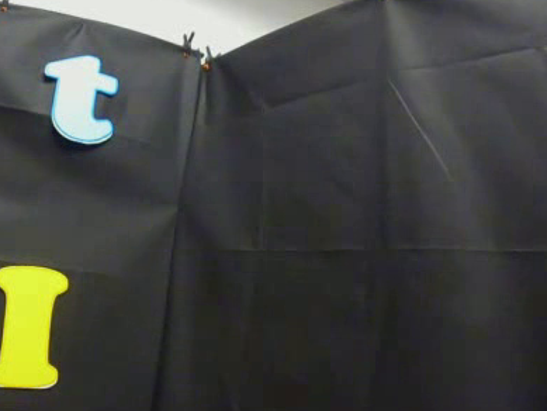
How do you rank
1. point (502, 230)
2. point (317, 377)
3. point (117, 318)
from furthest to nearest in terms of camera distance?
point (117, 318) > point (317, 377) > point (502, 230)

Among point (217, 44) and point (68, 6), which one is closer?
point (68, 6)

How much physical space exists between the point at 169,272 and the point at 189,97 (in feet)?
1.887

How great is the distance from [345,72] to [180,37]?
2.145 feet

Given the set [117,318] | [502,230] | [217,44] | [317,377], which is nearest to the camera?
[502,230]

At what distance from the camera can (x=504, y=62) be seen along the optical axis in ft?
2.225

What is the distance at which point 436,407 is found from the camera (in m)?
0.610

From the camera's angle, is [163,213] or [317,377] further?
[163,213]

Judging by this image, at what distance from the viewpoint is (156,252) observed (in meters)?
1.126

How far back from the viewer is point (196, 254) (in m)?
1.108

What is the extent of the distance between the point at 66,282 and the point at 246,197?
1.570 ft

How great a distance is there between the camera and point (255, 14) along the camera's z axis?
167.9cm

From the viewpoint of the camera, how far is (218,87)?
1.241 metres

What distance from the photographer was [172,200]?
1183 mm

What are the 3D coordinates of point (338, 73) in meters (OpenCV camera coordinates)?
(0.151, -0.319, 0.933)

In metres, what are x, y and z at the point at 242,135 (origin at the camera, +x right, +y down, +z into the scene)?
(-0.071, -0.197, 1.112)

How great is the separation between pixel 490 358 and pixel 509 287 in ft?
0.387

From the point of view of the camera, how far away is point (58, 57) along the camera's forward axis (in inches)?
39.44

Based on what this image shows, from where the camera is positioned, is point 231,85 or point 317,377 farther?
point 231,85

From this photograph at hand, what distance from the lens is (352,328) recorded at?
763 mm

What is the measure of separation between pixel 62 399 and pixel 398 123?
1010 millimetres

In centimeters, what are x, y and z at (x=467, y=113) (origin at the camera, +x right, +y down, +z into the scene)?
(33.8, -18.4, 71.2)

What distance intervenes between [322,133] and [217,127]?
0.369 metres
